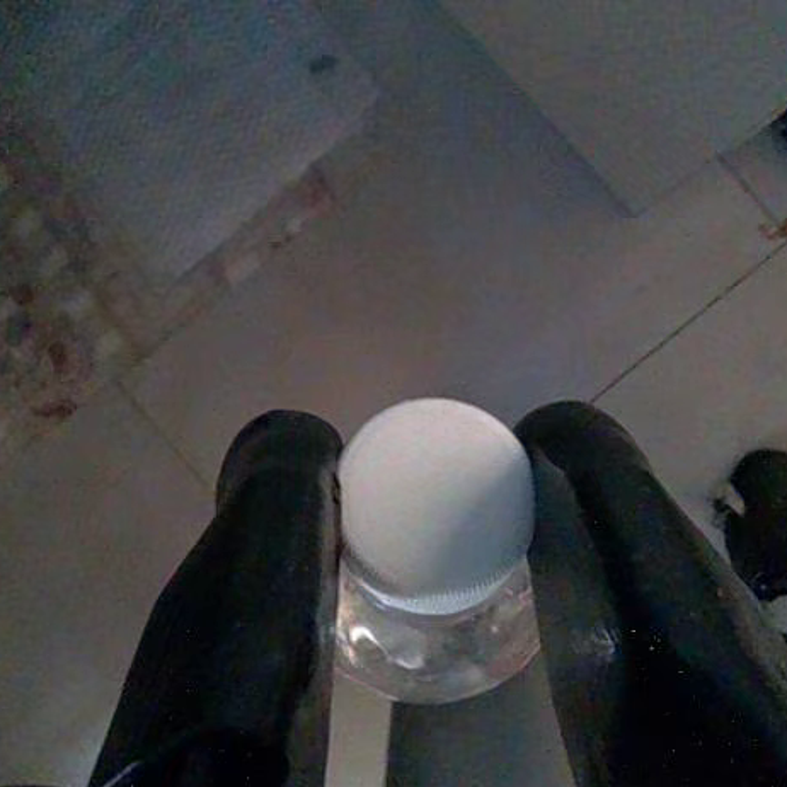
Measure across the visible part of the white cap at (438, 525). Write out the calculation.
Actual size ≈ 2.7 cm
Edges: (430, 398), (445, 613)
Size in the image = √((445 - 430)² + (613 - 398)²) = 216 px
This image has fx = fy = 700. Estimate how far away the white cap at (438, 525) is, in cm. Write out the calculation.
Depth = focal length · actual size / size in the image = 700 · 2.7 / 216 = 8.8 cm
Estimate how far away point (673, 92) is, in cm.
39.4
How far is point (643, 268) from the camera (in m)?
0.615
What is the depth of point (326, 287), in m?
0.652
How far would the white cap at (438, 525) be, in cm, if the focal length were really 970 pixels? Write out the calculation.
Depth = focal length · actual size / size in the image = 970 · 2.7 / 216 = 12.1 cm
